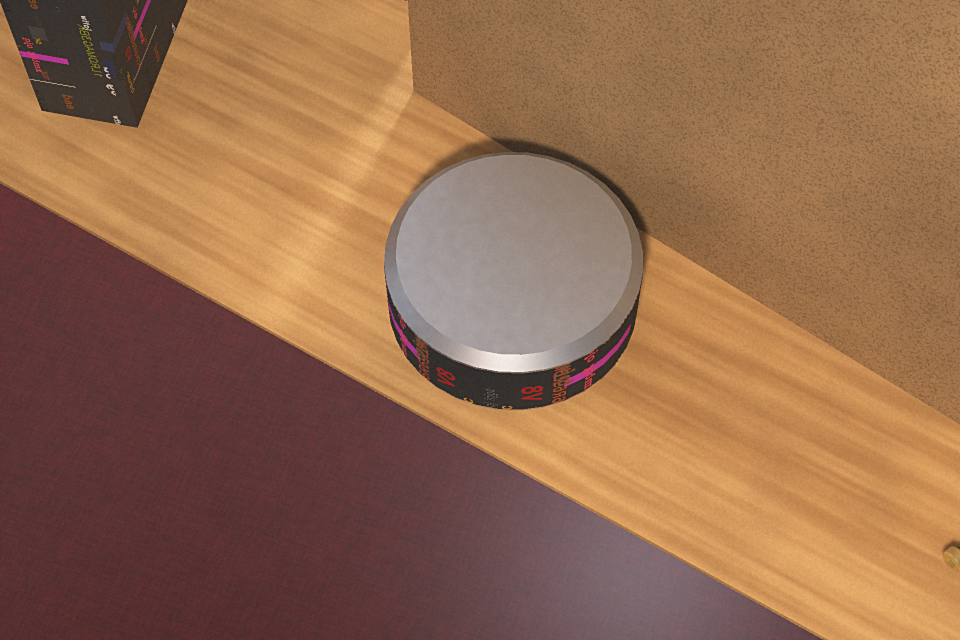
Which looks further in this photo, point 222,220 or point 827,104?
point 222,220

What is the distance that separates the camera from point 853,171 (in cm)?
49.1

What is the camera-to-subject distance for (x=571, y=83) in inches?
21.74

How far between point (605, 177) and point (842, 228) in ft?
0.319

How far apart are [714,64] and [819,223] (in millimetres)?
63

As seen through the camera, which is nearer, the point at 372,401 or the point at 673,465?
the point at 673,465

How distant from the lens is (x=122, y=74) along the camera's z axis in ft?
1.931

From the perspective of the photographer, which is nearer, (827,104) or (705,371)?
(827,104)

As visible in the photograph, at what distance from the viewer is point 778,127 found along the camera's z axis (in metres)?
0.499

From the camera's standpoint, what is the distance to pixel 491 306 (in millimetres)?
537

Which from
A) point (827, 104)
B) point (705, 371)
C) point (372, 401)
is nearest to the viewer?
point (827, 104)

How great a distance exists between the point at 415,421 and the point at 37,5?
1.051 metres

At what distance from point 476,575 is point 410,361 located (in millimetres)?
979

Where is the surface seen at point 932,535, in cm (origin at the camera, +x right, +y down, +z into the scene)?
(14.4, 6.9, 53.4)

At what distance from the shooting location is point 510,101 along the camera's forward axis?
58.5 cm

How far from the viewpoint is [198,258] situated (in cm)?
58.7

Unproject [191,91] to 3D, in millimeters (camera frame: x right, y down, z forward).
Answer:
(-107, -85, 624)

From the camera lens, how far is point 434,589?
4.946 ft

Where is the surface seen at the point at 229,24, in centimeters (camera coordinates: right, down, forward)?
(-9.5, -11.3, 64.0)

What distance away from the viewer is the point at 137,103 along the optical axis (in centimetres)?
61.0

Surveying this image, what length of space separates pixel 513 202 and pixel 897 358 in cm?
13.6

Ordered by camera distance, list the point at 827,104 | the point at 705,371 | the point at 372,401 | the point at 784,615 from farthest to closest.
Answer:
the point at 372,401
the point at 705,371
the point at 784,615
the point at 827,104

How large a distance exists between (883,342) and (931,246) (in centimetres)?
6.0
